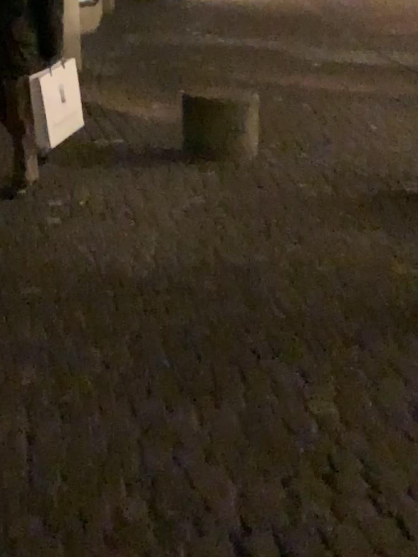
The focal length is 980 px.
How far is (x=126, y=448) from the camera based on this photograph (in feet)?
8.60

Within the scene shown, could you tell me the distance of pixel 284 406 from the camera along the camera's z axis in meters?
2.86

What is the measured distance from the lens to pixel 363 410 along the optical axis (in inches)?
112

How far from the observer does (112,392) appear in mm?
2942

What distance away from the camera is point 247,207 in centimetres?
496

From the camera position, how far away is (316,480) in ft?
8.13

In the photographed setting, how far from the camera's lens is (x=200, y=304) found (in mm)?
3649
